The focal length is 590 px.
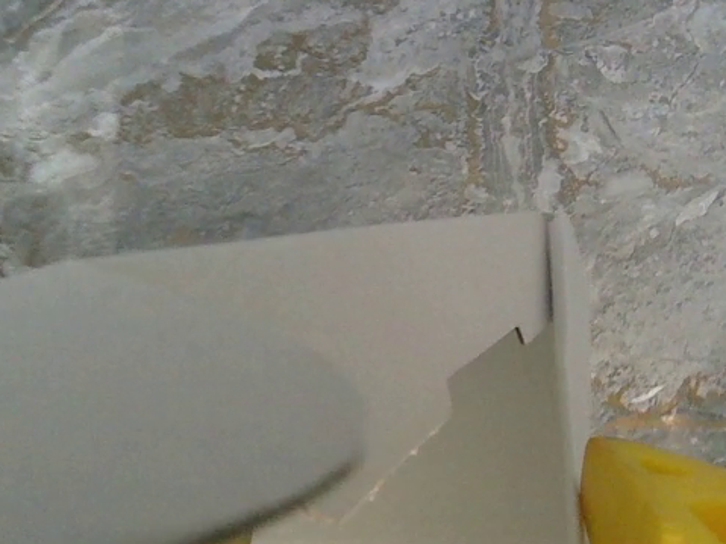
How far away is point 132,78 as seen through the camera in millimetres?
262

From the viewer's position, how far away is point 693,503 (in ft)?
0.226

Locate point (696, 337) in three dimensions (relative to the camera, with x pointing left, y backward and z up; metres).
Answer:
(-0.099, -0.168, -0.019)

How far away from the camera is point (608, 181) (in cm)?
17.9

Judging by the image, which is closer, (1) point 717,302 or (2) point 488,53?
(1) point 717,302

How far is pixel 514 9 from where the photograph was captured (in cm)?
19.3

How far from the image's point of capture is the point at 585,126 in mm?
182

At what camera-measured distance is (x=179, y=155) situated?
0.250m

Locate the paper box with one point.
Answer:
[379,323]

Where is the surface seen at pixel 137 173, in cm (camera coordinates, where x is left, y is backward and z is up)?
(9.6, -25.9, 4.2)

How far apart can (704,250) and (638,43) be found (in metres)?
0.068

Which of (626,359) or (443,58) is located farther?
(443,58)

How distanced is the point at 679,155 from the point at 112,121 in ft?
0.750

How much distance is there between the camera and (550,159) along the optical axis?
187 mm

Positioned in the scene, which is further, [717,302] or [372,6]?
[372,6]

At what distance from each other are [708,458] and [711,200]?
0.249ft

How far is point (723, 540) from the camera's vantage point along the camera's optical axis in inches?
2.78

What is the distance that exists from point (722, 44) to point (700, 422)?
11.3 centimetres
